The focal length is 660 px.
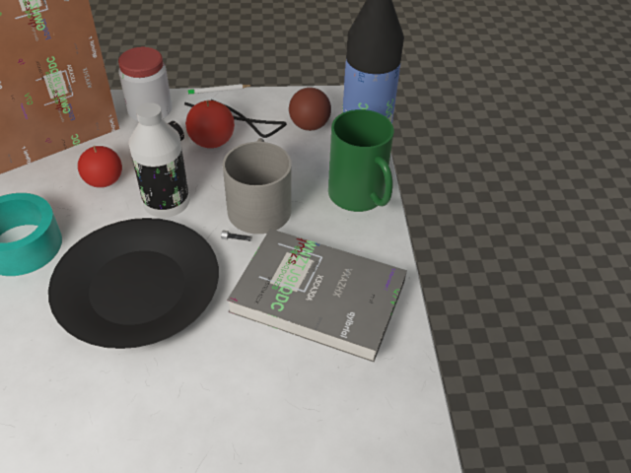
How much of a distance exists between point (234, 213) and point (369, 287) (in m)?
0.21

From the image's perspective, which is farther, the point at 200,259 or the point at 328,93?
the point at 328,93

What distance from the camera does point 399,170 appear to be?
204.9 centimetres

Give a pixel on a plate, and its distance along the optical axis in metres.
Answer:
(133, 283), 0.824 metres

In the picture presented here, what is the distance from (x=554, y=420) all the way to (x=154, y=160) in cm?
111.9

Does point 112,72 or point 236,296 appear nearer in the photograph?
point 236,296

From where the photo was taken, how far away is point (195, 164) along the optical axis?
3.226 ft

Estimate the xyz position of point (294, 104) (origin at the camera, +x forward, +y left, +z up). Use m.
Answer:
(1.003, 0.032, 0.200)

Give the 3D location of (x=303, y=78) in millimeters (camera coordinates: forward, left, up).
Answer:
(2372, 44, 568)

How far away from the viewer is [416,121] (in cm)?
221.9

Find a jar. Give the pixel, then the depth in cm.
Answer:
(144, 80), 98.5 cm

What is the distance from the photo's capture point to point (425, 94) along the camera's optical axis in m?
2.33

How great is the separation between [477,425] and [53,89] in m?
1.11

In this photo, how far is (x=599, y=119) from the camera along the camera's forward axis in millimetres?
2253

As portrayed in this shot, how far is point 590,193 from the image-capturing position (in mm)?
2002

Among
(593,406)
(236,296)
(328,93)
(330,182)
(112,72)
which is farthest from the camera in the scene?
(112,72)

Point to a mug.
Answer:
(257, 200)

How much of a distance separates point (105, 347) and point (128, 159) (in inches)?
13.63

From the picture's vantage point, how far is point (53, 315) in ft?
2.52

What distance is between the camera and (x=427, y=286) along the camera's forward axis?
174.4 centimetres
